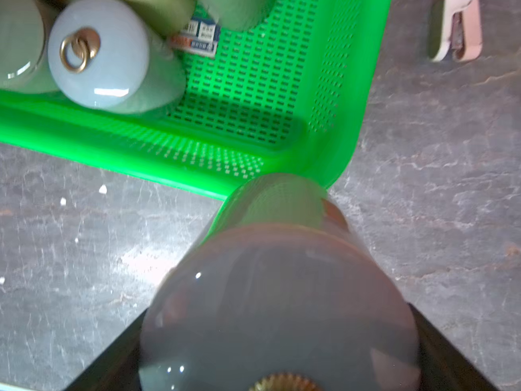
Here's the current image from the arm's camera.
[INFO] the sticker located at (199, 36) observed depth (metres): 0.291
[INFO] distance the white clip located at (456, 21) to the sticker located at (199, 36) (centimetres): 26.2
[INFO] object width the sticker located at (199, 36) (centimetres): 4.2
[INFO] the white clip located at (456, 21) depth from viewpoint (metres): 0.263
